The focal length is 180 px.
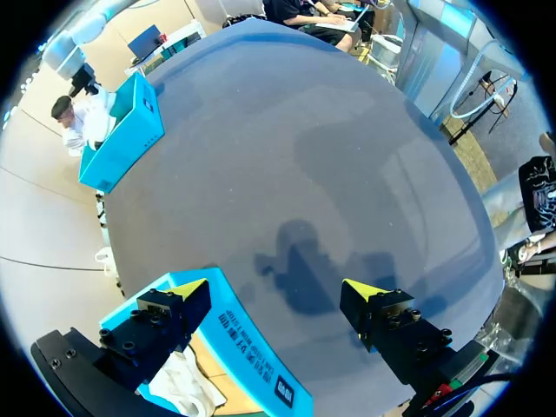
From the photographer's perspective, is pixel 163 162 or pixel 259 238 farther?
pixel 163 162

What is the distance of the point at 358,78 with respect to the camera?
37.7cm

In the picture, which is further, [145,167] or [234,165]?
[145,167]

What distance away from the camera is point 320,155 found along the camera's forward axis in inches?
13.55

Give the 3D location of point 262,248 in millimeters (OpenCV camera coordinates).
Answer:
(-25, 63, 323)

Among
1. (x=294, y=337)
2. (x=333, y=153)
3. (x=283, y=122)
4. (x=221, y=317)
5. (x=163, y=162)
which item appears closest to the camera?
(x=221, y=317)

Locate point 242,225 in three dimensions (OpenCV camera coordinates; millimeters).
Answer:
(-63, 24, 337)

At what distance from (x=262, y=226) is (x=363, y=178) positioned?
213mm

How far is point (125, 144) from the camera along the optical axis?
0.355 m

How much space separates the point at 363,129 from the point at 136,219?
600 mm

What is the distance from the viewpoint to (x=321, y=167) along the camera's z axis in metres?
0.339

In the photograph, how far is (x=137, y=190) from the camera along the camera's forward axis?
1.328ft

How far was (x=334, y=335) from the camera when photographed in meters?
0.269

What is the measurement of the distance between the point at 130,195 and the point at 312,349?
594mm

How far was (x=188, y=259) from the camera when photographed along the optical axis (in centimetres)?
34.0

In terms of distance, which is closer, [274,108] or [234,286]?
[234,286]

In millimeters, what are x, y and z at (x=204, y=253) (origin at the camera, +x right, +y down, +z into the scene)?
(-142, 80, 337)

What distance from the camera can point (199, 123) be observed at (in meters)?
0.413

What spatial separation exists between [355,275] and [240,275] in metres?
0.208

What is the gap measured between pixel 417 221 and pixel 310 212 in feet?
0.735

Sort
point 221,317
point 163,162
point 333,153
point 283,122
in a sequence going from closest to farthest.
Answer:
1. point 221,317
2. point 333,153
3. point 283,122
4. point 163,162

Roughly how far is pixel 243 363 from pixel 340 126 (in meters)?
0.465

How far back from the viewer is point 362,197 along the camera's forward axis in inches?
12.41
